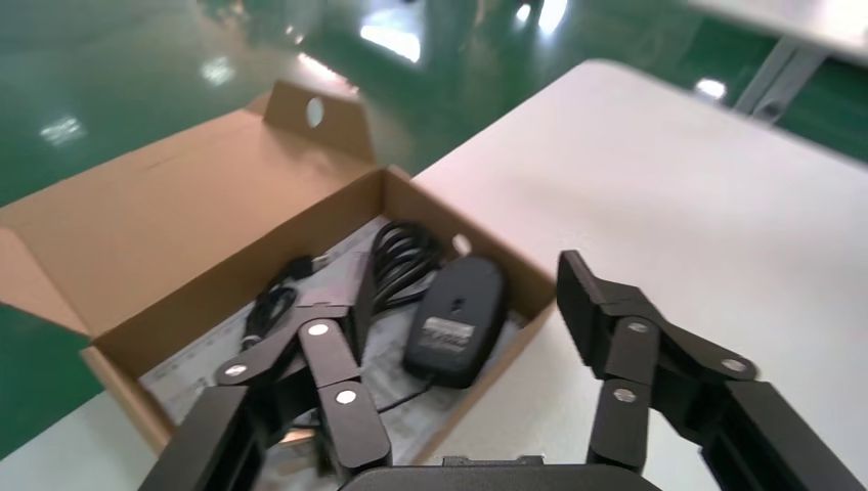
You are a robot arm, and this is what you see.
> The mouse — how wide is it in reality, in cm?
5.8 cm
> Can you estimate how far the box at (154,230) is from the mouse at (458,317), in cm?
22.4 cm
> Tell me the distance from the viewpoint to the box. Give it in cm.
31.5 cm
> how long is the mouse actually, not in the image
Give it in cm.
9.9 cm
